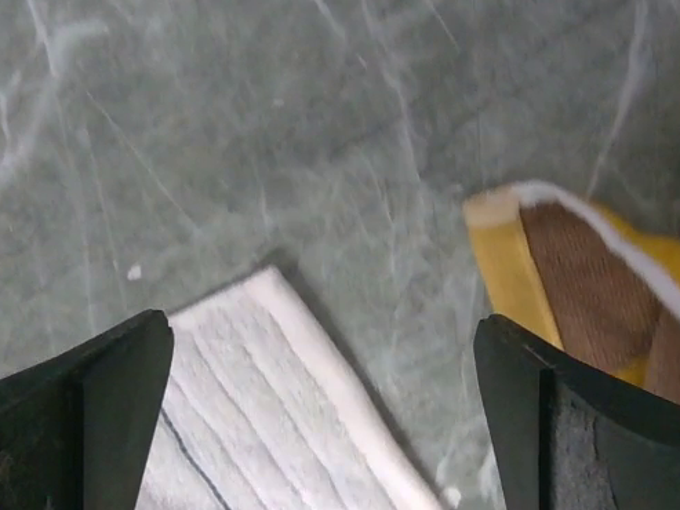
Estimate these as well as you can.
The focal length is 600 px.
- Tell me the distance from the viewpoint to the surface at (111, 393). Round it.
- The camera is 11 cm from the surface at (111, 393).
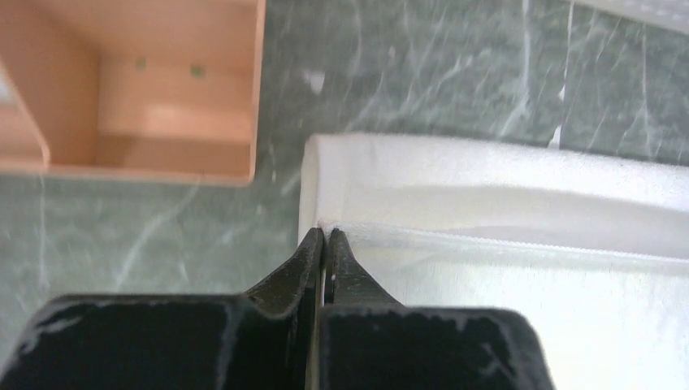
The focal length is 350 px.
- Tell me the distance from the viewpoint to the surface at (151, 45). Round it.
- The camera is 16 cm from the surface at (151, 45).
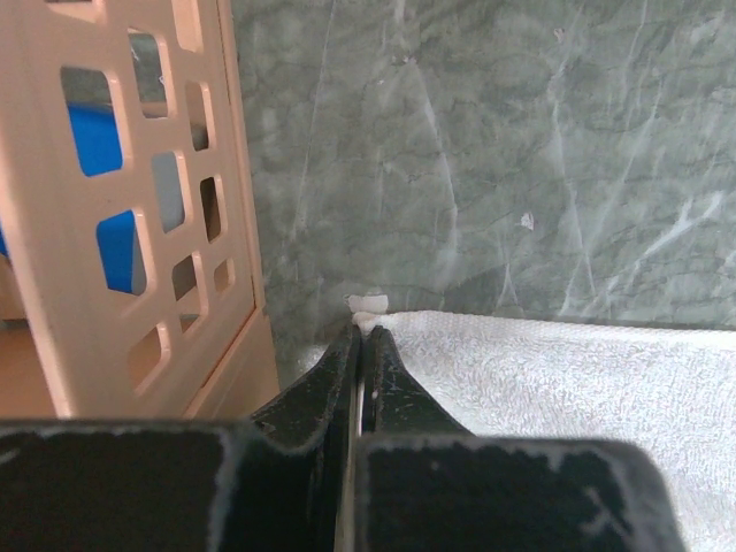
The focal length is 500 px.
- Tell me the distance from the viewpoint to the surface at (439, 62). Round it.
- The camera is 13 cm from the surface at (439, 62).
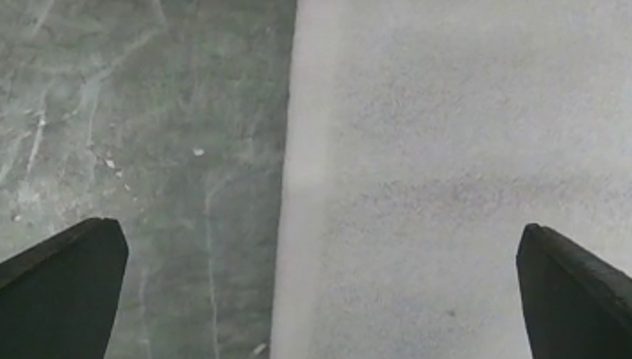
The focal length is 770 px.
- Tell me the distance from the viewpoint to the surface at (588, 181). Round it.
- The camera is 26 cm from the surface at (588, 181).
